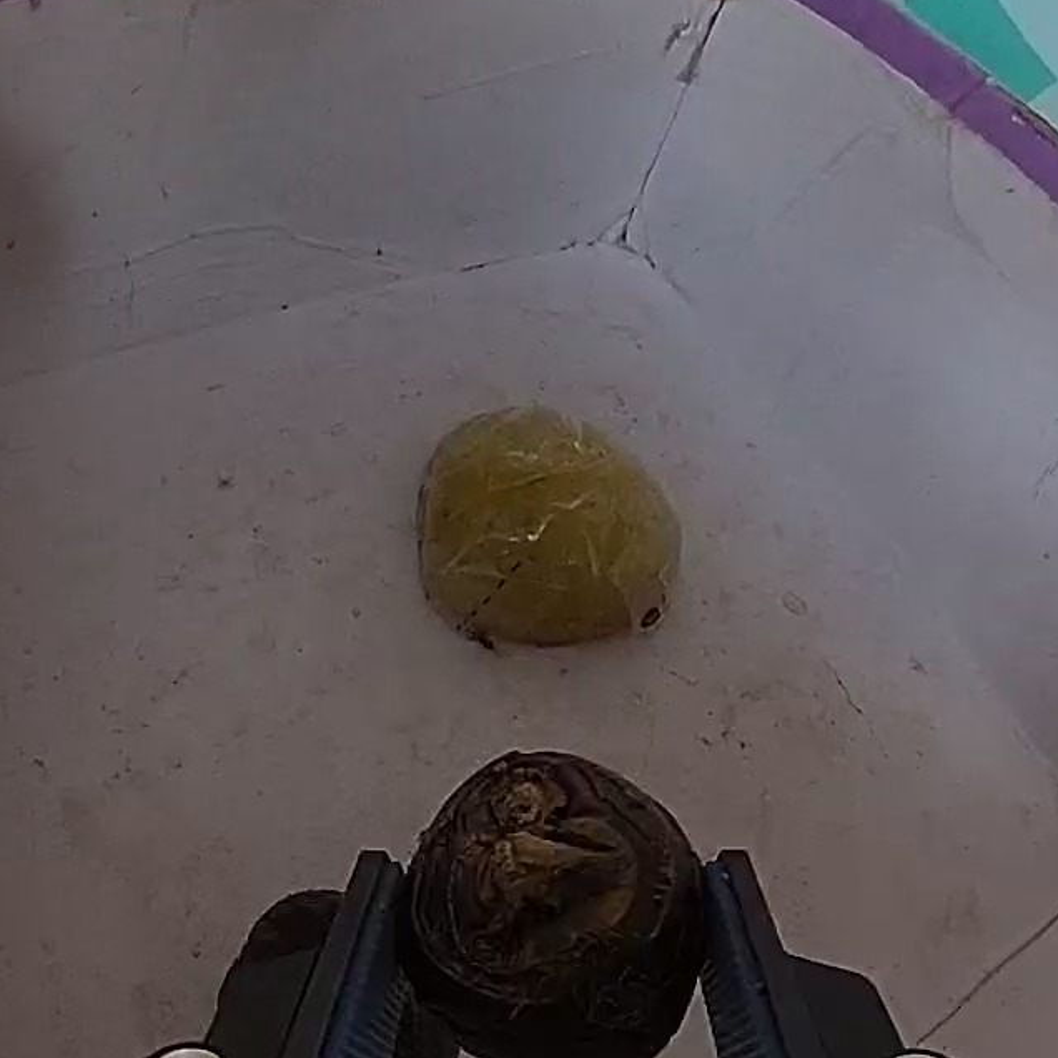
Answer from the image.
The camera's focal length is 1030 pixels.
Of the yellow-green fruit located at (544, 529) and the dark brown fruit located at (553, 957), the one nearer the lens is the dark brown fruit.
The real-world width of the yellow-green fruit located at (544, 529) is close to 2.3 in.
